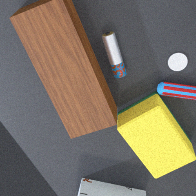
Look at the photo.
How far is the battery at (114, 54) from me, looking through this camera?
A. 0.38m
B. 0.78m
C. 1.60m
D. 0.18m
A
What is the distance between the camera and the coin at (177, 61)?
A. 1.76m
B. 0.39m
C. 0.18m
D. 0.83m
B
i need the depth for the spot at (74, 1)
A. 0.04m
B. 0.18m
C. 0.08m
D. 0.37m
D
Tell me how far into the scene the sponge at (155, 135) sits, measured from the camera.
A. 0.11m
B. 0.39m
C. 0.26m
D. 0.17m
B
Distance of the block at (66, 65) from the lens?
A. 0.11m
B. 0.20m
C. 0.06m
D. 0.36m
D
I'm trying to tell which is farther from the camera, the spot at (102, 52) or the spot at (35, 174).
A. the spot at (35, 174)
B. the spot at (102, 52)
A
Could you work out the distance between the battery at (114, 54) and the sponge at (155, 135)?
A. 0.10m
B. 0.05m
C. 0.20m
A
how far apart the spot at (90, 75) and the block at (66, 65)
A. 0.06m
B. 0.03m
B
